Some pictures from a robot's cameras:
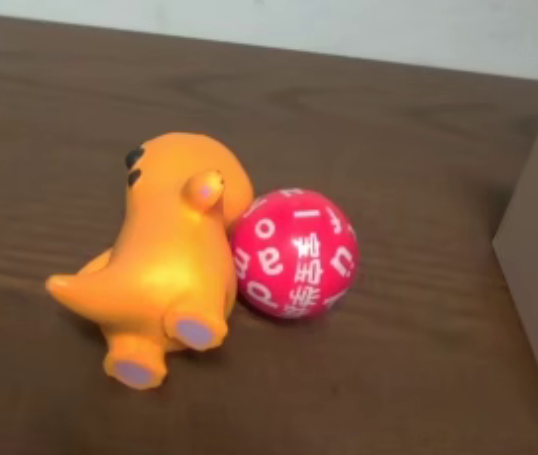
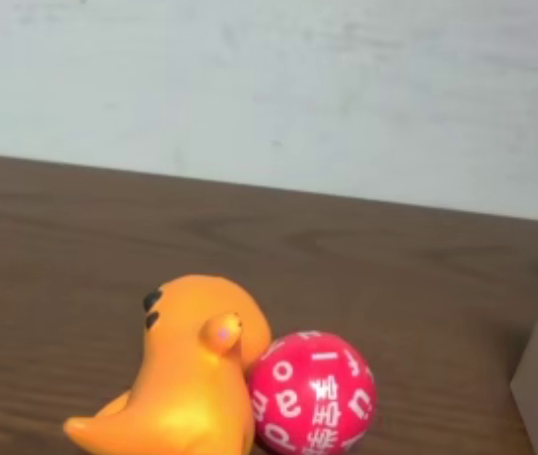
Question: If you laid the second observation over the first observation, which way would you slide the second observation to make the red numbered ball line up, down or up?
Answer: up

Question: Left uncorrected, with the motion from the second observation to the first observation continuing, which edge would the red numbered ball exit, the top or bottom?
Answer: top

